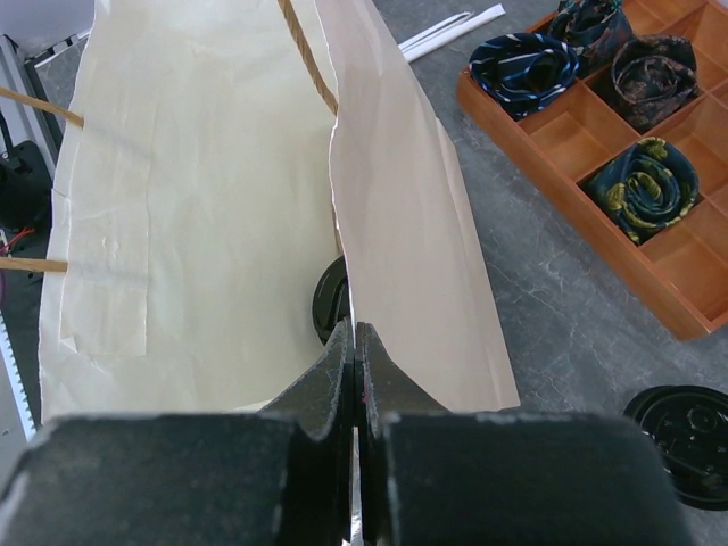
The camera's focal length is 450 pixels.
Prompt: camera distance: the spot at pixel x=471, y=131 less than the spot at pixel x=683, y=212? (yes/no)
Response: no

Prompt: Am I right that the spot at pixel x=556, y=90 is closer to the camera than the spot at pixel x=253, y=46, or not? (yes/no)
Response: no

Prompt: does the spot at pixel x=485, y=132 sit closer to the lens than the spot at pixel x=634, y=399 does
(yes/no)
Response: no

